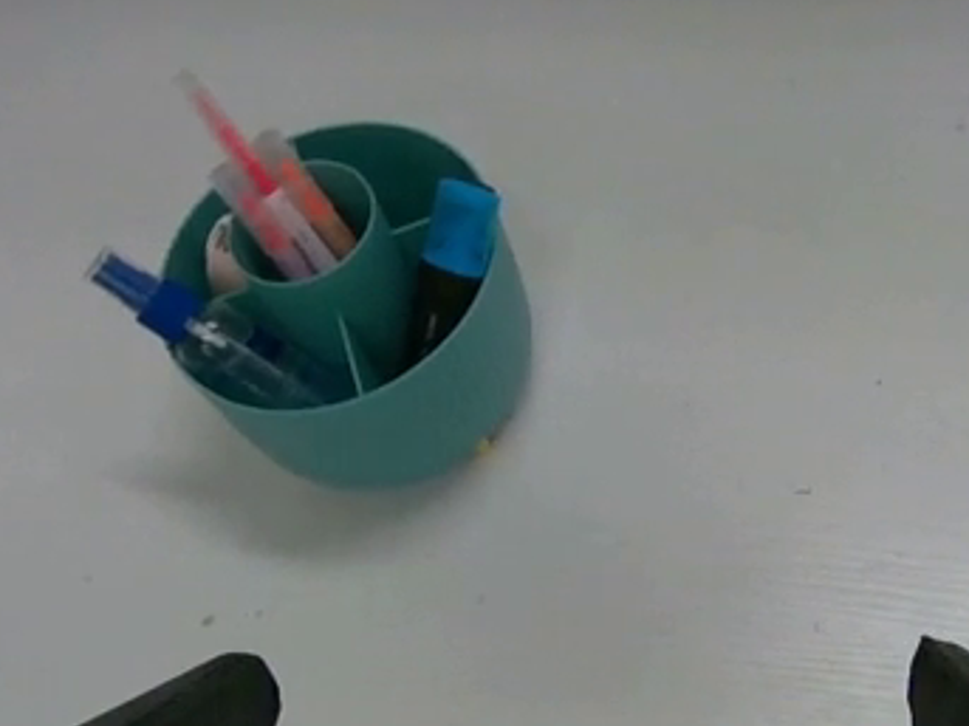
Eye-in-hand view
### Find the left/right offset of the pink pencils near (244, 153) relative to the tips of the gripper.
5.8 inches to the left

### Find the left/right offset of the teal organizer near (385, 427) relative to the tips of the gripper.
3.6 inches to the left

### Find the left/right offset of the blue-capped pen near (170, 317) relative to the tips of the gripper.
6.9 inches to the left

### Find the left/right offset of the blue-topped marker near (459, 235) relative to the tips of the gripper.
2.3 inches to the left

